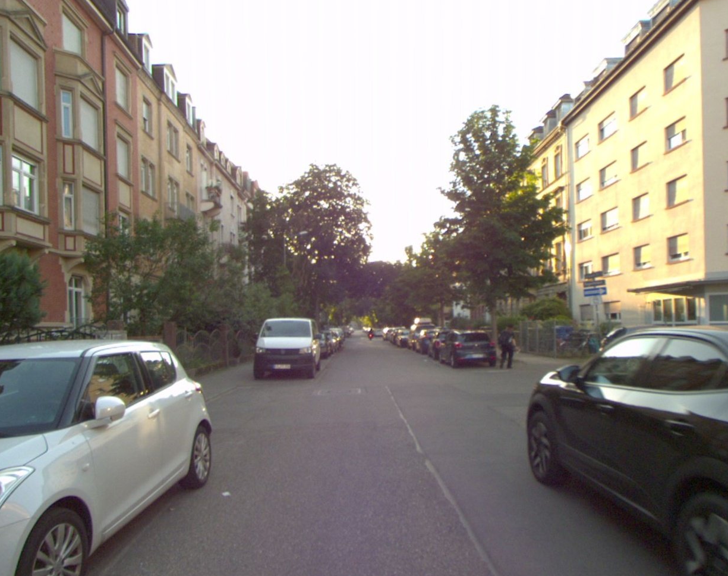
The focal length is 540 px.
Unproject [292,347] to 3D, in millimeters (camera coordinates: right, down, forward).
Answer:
(-2227, 1861, 16622)

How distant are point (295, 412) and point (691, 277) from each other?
74.4ft

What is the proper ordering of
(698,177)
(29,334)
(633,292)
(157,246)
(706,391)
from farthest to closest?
(633,292) → (698,177) → (157,246) → (29,334) → (706,391)

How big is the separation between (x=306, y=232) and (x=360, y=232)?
4.00 metres

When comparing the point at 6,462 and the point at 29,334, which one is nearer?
the point at 6,462

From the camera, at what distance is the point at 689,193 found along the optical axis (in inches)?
1027

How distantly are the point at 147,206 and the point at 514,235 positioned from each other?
19.7 meters

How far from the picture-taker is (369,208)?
4421cm

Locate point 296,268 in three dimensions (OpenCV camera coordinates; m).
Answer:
(-5.35, -1.38, 42.79)

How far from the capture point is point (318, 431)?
857cm

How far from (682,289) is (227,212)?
35.3 meters

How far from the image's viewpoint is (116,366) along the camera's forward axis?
4244 mm

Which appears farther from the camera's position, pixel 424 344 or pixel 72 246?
pixel 424 344

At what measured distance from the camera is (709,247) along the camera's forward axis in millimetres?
24471

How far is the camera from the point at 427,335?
30.7 m

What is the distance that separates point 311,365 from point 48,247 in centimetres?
1015

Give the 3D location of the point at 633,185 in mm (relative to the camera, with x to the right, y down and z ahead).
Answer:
(15243, -5696, 31247)

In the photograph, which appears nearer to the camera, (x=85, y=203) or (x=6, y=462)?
(x=6, y=462)

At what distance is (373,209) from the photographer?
43.4 m

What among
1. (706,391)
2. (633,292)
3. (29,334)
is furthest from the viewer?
(633,292)

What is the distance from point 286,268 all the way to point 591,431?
122ft

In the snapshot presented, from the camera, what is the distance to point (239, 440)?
807 cm

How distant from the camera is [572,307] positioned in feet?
130
